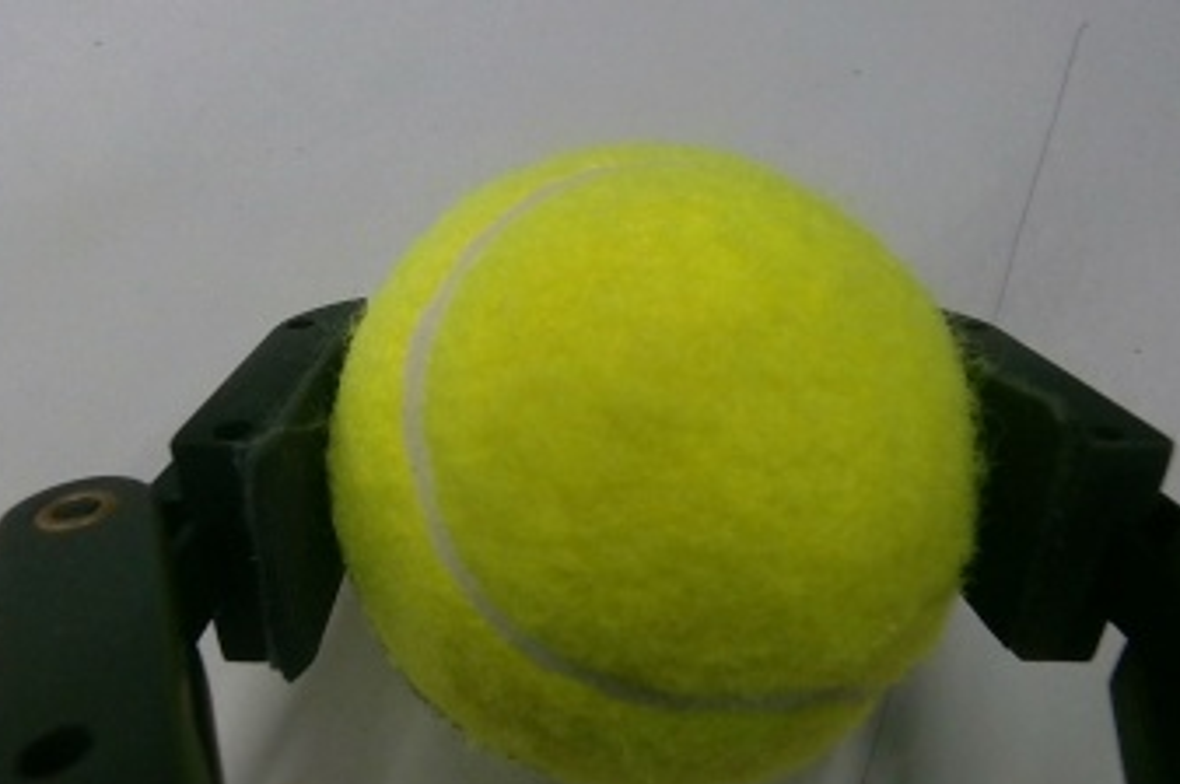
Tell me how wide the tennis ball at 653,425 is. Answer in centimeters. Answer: 5.2
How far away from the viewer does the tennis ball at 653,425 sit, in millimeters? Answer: 50
